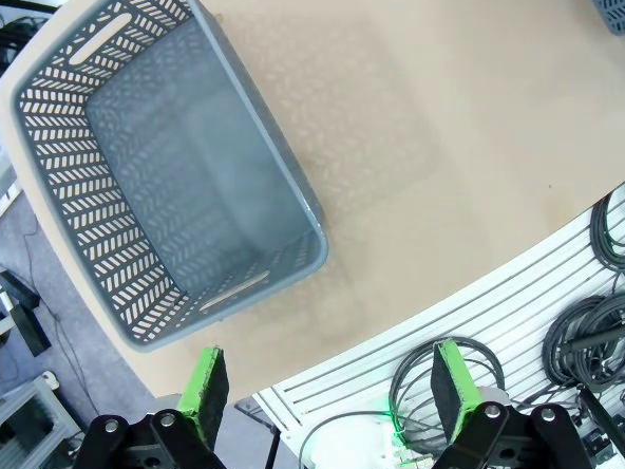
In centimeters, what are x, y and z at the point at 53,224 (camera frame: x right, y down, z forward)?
(-36.1, -1.3, 44.6)

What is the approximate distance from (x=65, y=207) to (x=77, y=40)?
165mm

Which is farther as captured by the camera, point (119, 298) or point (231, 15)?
point (231, 15)

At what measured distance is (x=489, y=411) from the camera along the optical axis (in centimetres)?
9.1

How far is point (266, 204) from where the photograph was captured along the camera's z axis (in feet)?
1.348

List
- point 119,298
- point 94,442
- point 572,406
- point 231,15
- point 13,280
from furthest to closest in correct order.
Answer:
point 13,280, point 572,406, point 231,15, point 119,298, point 94,442

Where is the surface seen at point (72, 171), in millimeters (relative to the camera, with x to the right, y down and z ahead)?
(-259, -67, 352)

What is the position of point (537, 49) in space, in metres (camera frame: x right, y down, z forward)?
(0.254, -0.210, 0.342)

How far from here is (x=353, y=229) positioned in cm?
41.2

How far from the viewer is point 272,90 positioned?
386 mm

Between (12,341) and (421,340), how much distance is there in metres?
2.194

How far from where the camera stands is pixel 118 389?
1.585 m

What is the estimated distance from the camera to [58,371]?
1611mm

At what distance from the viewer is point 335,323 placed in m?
0.439

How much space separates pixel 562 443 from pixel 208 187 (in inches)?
15.75

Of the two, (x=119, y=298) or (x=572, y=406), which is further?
(x=572, y=406)

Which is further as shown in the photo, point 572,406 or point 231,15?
point 572,406

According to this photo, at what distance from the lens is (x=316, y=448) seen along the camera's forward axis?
61.2 cm

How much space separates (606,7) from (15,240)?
2.171 m

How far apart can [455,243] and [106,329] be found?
480 mm

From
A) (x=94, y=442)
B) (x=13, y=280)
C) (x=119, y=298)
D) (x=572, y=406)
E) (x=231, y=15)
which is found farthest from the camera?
(x=13, y=280)

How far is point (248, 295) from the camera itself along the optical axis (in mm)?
313

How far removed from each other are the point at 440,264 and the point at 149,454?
0.377 m
